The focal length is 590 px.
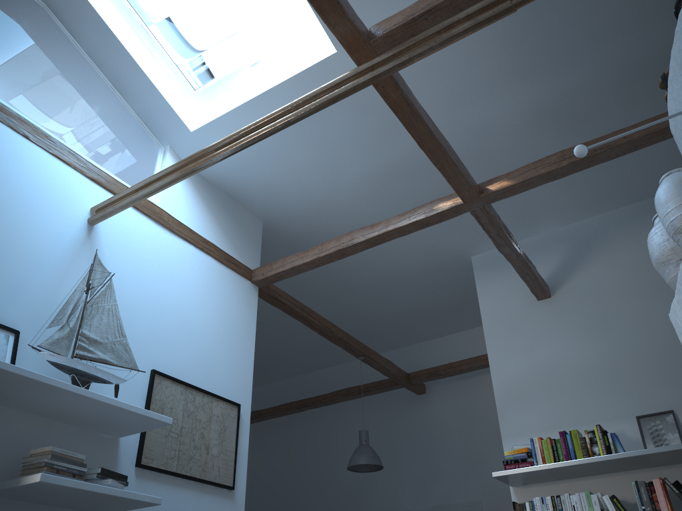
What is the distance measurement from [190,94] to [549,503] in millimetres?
4392

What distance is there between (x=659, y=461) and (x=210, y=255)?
390 centimetres

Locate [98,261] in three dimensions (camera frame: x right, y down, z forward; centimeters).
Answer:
(-153, 4, 372)

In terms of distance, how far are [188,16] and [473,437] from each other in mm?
6409

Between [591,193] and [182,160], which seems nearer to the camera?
[182,160]

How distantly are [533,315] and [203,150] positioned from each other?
3.70m

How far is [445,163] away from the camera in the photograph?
408 centimetres

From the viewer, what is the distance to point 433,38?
2927mm

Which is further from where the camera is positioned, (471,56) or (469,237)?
(469,237)

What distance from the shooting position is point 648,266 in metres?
5.39

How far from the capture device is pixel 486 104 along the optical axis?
4627mm

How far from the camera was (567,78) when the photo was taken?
4422 mm

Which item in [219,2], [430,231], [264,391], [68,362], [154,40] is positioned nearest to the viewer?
[68,362]

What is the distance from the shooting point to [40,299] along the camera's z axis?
11.6 feet

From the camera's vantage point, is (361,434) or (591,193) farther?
(361,434)

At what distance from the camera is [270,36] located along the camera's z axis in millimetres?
7368

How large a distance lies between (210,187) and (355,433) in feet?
14.8

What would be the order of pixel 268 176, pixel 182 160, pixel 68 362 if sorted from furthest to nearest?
pixel 268 176 → pixel 182 160 → pixel 68 362

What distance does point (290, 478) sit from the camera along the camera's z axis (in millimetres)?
8518

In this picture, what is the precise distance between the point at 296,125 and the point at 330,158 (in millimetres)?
480

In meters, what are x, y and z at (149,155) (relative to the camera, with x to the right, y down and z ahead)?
(-1.57, -0.82, 4.85)

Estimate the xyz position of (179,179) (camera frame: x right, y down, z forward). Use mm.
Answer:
(-996, -466, 3643)

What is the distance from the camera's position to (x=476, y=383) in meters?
7.62
